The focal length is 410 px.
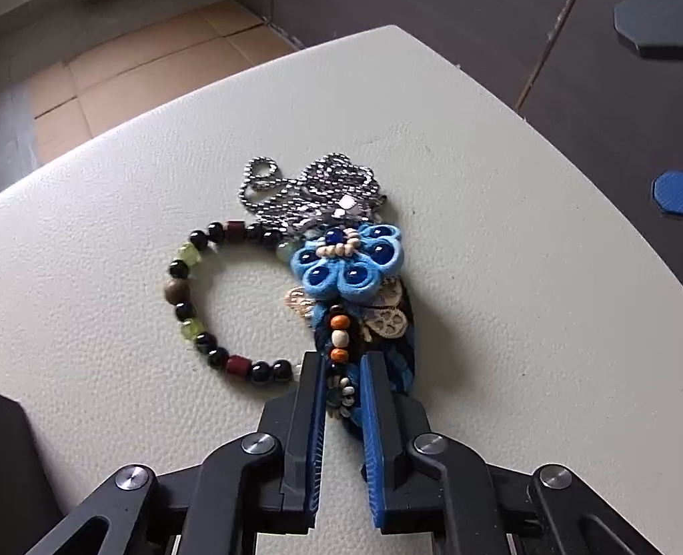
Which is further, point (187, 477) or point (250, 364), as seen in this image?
point (250, 364)

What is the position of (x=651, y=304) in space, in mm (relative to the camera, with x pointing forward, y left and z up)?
(161, -153, -15)

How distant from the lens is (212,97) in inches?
7.46

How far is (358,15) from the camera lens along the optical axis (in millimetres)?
706

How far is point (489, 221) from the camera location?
17.2 centimetres

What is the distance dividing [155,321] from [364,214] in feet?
0.286

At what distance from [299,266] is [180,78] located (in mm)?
915

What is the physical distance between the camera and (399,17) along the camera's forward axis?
63.0 centimetres

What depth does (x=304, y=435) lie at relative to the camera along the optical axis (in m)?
0.084

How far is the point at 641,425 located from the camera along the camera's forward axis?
134 mm

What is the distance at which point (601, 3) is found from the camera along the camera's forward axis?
34.6 cm

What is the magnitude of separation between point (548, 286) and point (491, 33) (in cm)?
52.7

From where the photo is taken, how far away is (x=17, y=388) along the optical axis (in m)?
0.114

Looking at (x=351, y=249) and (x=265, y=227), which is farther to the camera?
(x=265, y=227)

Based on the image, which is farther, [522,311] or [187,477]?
[522,311]

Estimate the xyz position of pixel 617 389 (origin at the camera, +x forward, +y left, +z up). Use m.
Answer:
(0.141, -0.116, -0.049)

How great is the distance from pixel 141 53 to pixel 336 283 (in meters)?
1.090

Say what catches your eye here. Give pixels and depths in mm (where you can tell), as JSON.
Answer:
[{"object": "bead bracelet", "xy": [203, 300]}, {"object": "table", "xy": [569, 327], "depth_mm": 152}, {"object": "blue flower ornament", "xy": [347, 261], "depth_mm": 130}, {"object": "chain necklace", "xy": [317, 188]}]
